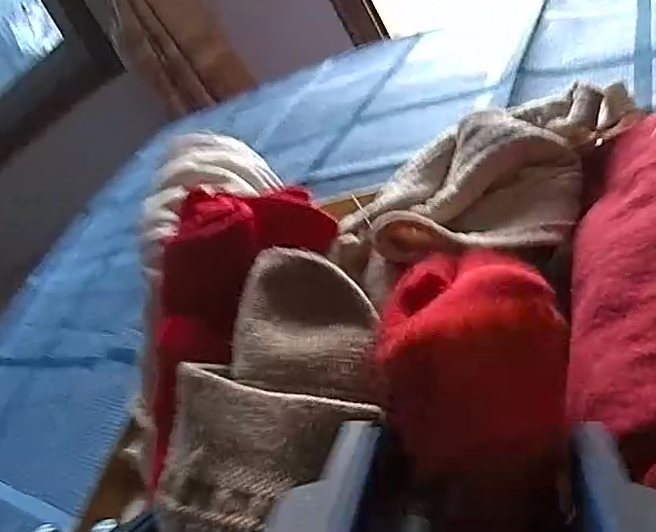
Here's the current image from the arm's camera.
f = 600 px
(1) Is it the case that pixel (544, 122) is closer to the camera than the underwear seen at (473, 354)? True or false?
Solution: false
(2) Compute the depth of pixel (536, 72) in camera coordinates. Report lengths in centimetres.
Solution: 35.0 cm
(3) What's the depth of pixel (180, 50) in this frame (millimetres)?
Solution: 1418 mm
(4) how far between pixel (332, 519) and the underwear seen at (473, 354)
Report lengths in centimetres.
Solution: 3.6 cm
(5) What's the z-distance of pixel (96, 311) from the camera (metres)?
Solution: 0.449 m
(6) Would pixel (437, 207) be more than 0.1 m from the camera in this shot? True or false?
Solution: true
